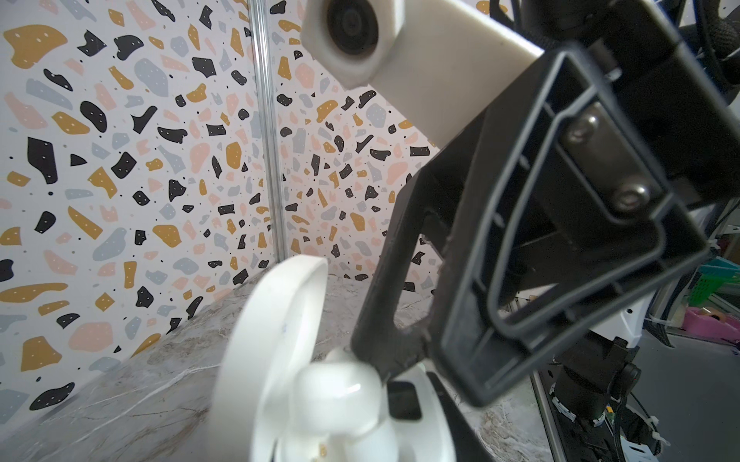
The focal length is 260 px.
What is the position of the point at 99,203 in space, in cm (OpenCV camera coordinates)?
(-45.3, -6.5, 44.2)

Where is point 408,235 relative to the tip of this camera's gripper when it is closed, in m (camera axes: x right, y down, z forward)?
(0.017, -0.054, 0.001)

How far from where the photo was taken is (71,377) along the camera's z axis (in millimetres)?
435

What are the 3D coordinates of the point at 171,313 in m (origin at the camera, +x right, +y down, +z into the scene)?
(-0.436, 0.147, 0.583)

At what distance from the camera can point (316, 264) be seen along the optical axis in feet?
0.29

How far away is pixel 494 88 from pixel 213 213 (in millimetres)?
701

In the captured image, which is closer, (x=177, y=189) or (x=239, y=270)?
(x=177, y=189)

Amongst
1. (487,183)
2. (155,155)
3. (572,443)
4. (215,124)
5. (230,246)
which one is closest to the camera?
(487,183)

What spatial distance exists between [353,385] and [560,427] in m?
0.49

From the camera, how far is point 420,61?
100mm

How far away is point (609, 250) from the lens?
73 millimetres

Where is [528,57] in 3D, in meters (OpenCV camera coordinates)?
(0.056, -0.060, 0.089)

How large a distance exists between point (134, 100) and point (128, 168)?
0.377ft

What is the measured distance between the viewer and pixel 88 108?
0.41m

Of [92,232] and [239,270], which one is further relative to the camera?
[239,270]

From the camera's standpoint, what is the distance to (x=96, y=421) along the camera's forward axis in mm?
382

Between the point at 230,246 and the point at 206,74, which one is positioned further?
the point at 230,246

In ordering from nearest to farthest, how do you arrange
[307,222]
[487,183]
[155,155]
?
[487,183], [155,155], [307,222]

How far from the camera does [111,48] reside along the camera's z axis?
0.43m

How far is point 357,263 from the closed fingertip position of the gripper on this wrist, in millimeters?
755

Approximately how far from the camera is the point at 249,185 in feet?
2.46

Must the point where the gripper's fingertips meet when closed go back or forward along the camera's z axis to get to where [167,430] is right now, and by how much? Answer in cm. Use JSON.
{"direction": "forward", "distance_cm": 28.0}

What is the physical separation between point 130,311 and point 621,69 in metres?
0.71

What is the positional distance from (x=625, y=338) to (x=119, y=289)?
0.81 m

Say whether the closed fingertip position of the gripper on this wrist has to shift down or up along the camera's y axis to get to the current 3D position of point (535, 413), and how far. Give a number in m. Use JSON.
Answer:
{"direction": "down", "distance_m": 0.204}

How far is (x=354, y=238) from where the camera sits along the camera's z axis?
82.5cm

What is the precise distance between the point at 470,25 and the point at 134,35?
63.6 cm
